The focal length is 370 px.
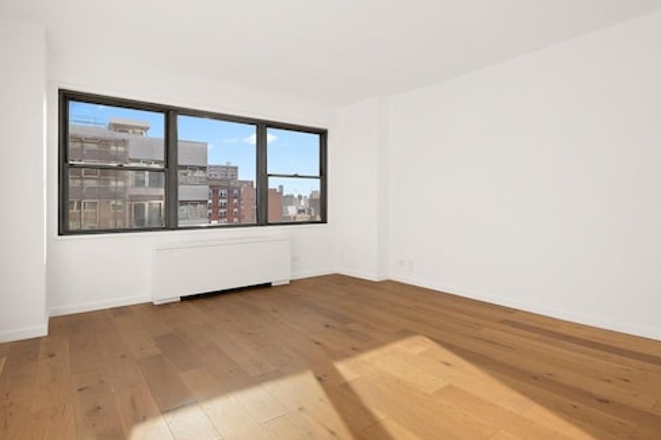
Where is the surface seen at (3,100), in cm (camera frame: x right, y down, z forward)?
(-266, -99, 327)

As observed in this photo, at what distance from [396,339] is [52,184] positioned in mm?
3635

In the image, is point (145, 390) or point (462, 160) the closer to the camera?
point (145, 390)

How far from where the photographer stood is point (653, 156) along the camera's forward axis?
9.16 feet

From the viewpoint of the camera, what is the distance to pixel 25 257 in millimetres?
3406

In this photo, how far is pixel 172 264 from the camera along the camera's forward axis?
4397 millimetres

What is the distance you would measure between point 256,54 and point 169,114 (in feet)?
4.76

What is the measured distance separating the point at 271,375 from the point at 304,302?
5.87ft

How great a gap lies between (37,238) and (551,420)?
4095 millimetres

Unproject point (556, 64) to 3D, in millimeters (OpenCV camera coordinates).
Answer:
(2276, -1570, 3407)

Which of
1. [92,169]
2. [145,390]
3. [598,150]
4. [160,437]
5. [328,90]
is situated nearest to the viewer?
[160,437]

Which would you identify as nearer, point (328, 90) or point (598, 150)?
point (598, 150)

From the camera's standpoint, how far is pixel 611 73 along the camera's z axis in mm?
3011

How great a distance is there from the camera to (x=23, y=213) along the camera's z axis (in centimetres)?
339

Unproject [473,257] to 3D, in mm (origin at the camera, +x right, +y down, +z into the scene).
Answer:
(1748, 454, 4300)

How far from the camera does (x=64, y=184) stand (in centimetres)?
412

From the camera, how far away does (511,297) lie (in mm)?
3891

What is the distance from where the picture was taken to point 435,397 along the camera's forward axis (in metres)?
2.16

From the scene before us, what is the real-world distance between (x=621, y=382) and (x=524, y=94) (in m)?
2.83

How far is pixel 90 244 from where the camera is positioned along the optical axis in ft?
13.6

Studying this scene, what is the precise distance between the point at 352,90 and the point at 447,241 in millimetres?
2454

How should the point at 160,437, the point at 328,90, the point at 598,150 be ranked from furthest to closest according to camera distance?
the point at 328,90, the point at 598,150, the point at 160,437

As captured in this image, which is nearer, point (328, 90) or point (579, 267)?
point (579, 267)
